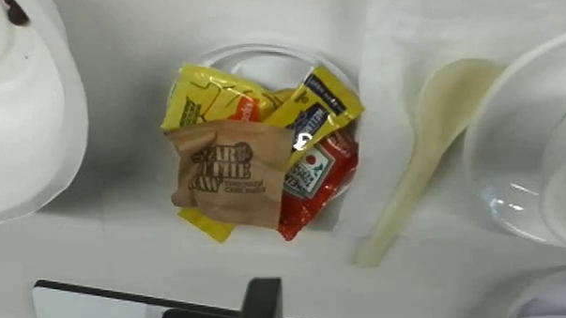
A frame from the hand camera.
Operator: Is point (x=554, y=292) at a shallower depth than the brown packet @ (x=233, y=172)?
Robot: no
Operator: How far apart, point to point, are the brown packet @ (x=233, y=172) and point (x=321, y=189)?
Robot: Point (x=321, y=189) lies at a distance from the brown packet @ (x=233, y=172) of about 4.5 centimeters.
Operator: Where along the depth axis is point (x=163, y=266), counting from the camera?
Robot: Seen from the camera, point (x=163, y=266) lies at a depth of 39.5 centimeters.
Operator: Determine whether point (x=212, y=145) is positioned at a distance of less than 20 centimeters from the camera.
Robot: no
